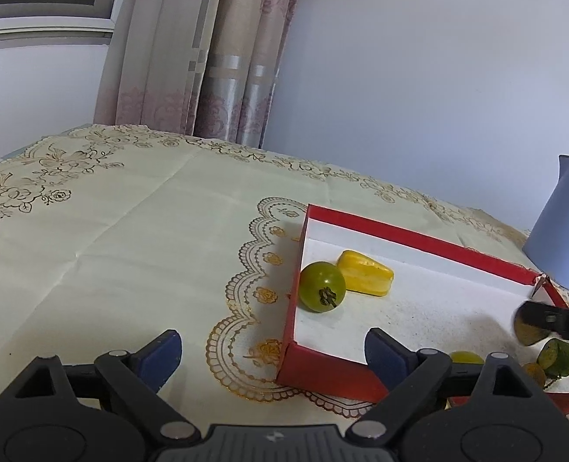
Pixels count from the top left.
1. Tell me how far into the scene the surface at [346, 123] sits, measured from the camera.
A. 73.3 centimetres
B. 290.4 centimetres
C. 116.0 centimetres
D. 183.5 centimetres
C
2. In this picture, how far from the camera is the surface at [358, 160]?
A. 239.5 centimetres
B. 484.7 centimetres
C. 58.5 centimetres
D. 118.3 centimetres
D
3. Is the distance from the camera to the surface at [80, 143] greater than the distance to the surface at [409, 162]?
A. No
B. Yes
A
4. What depth would a depth sensor at the camera report for the surface at [263, 116]?
A. 47.1 centimetres
B. 113.8 centimetres
C. 30.3 centimetres
D. 73.2 centimetres
B
5. Tell me how far into the scene the surface at [267, 82] sits, measured from the camera.
A. 106.8 centimetres
B. 212.9 centimetres
A
